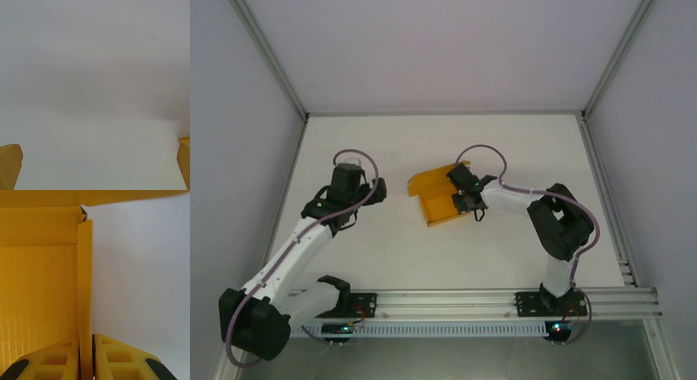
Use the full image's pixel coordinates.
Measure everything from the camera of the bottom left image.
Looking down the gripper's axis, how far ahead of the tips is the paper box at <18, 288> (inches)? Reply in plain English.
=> The gripper's remaining advance to be level with the paper box at <18, 288> is 0.9 in.
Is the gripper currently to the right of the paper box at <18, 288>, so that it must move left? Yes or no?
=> Yes
